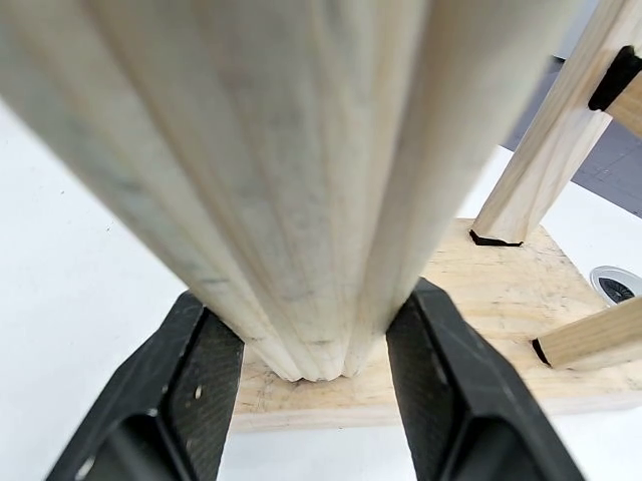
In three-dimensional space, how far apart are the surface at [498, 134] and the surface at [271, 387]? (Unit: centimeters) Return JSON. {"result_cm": 11.1}
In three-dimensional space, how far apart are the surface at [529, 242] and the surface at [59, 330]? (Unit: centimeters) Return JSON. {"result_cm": 28.8}
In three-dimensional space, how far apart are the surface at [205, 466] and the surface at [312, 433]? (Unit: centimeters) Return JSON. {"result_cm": 7.0}
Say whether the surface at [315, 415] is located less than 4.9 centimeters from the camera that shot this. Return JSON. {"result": false}
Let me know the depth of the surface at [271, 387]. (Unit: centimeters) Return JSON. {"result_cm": 11.9}
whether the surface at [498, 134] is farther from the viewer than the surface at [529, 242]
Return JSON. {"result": false}
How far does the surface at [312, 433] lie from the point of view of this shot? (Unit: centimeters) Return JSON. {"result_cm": 12.5}
